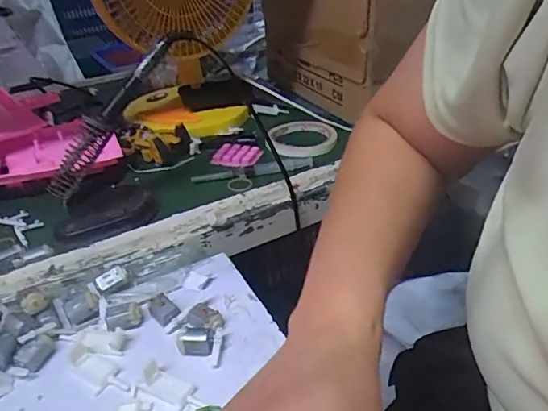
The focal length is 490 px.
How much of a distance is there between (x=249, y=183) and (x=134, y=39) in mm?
238

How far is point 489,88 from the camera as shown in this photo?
256mm

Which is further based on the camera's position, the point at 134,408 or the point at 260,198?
the point at 260,198

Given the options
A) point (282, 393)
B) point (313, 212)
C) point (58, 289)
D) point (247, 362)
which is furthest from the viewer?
point (313, 212)

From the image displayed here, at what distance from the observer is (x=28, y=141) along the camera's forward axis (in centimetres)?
65.5

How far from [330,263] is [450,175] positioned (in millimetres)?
156

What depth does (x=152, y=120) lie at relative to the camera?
71.9 centimetres

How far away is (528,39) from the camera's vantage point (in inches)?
8.97

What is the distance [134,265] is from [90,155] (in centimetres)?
12.8

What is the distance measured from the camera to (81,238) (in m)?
0.51

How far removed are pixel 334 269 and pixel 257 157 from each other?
0.38 meters

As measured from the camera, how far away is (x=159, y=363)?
378mm

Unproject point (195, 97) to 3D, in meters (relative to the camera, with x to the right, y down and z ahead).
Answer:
(-0.116, -0.160, 0.718)

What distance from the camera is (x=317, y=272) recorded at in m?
0.30

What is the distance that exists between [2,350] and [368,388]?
30.0 centimetres

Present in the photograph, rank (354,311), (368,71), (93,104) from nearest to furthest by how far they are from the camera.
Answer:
1. (354,311)
2. (368,71)
3. (93,104)

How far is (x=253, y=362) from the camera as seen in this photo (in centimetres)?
37.7

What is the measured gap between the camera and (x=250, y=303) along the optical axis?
424mm

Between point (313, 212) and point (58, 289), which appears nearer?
point (58, 289)

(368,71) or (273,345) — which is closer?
(273,345)

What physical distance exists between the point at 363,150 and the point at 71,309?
278mm

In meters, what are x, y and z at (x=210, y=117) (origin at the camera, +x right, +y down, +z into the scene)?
(-0.095, -0.133, 0.731)

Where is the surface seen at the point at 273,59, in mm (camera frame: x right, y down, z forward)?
(-1, -260, 864)
